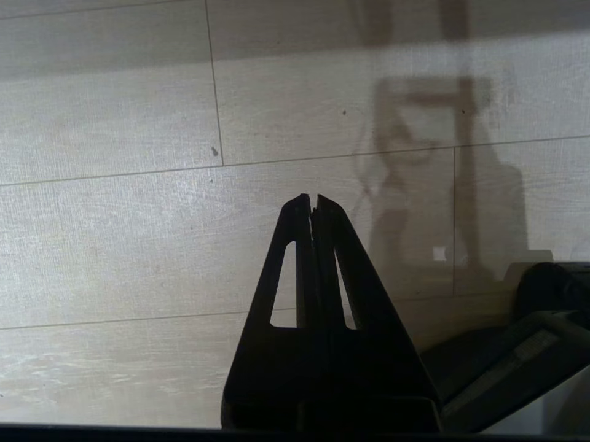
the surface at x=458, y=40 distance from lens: 47.7 cm
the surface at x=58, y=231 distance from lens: 50.9 cm
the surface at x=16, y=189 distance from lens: 49.8 cm
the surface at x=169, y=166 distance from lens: 49.7 cm
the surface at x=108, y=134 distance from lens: 48.8 cm
